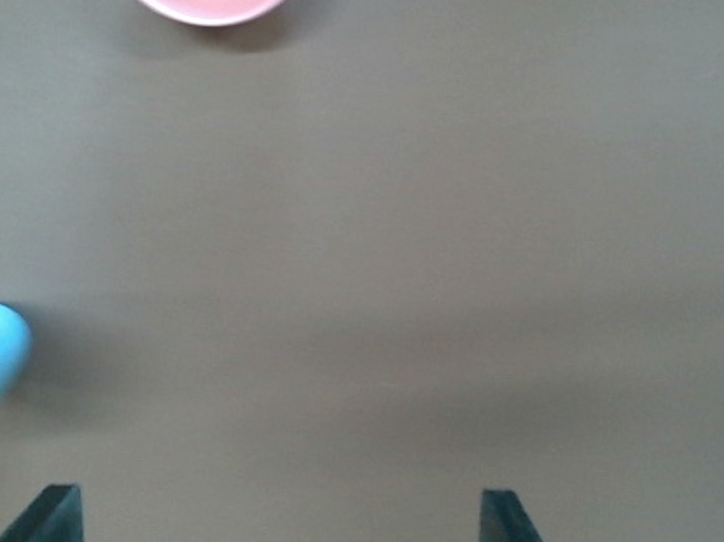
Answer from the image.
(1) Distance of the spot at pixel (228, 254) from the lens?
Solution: about 492 millimetres
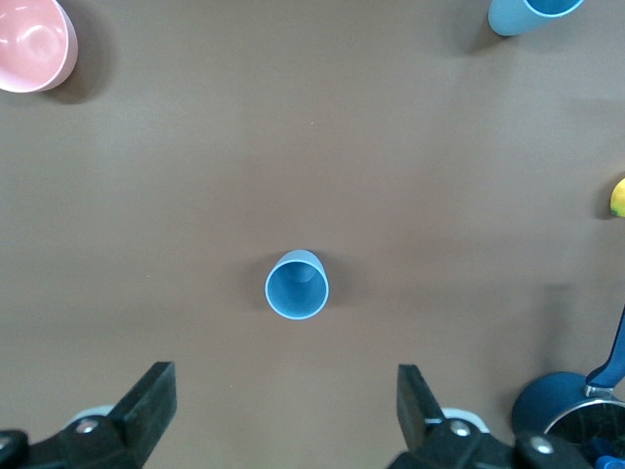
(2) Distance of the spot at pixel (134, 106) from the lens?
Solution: about 526 millimetres
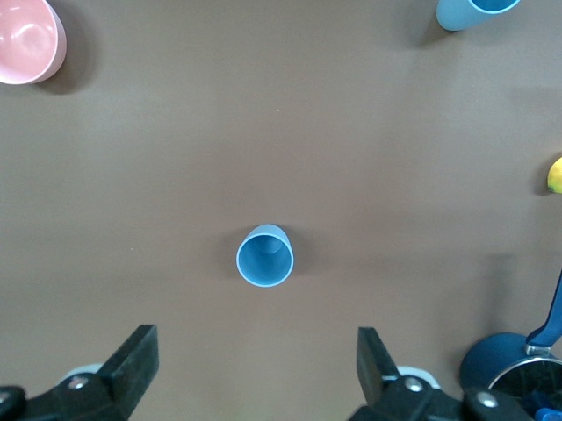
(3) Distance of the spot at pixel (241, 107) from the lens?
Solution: about 528 millimetres
